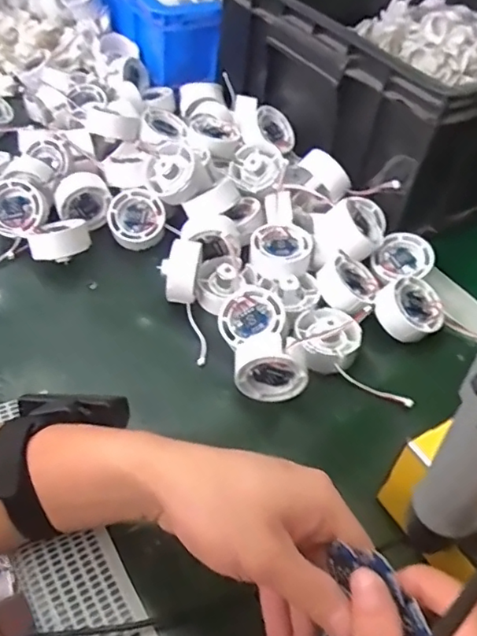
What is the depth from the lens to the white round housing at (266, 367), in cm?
44.5
